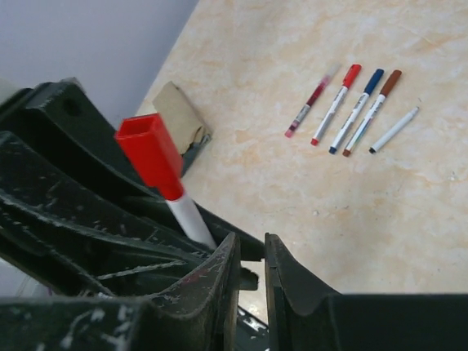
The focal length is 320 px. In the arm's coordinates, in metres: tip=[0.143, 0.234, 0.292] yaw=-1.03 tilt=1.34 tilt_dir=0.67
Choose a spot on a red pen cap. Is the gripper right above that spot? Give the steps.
Red pen cap: pixel (142, 136)
Where the gripper would land: (368, 303)
Gap right in the picture ≈ -0.002 m
Gap up in the picture ≈ 0.015 m
Picture right, in the arm's axes = (cos(yaw), sin(yaw)) = (cos(-1.03), sin(-1.03)) = (0.515, -0.857)
Picture up, in the arm's axes = (-sin(yaw), cos(yaw)) = (0.857, 0.515)
Move = gap right × picture right + gap up × picture up = -0.002 × (0.515, -0.857) + 0.015 × (0.857, 0.515) = (0.012, 0.009) m
New position = tip + move = (0.143, 0.234) + (0.012, 0.009) = (0.155, 0.243) m
Distance to move = √(0.012² + 0.009²) = 0.015 m
Lined up (within 0.02 m)? 0.015 < 0.02, so yes
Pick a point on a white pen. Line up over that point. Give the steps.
White pen: pixel (411, 114)
Where the gripper would land: (368, 303)
Gap right in the picture ≈ 0.089 m
Gap up in the picture ≈ 0.234 m
Picture right, in the arm's axes = (cos(yaw), sin(yaw)) = (cos(-1.03), sin(-1.03)) = (0.515, -0.857)
Picture up, in the arm's axes = (-sin(yaw), cos(yaw)) = (0.857, 0.515)
Move = gap right × picture right + gap up × picture up = 0.089 × (0.515, -0.857) + 0.234 × (0.857, 0.515) = (0.246, 0.044) m
New position = tip + move = (0.143, 0.234) + (0.246, 0.044) = (0.389, 0.278) m
Distance to move = √(0.246² + 0.044²) = 0.250 m
Lined up already (within 0.02 m)? 0.250 ≥ 0.02, so no
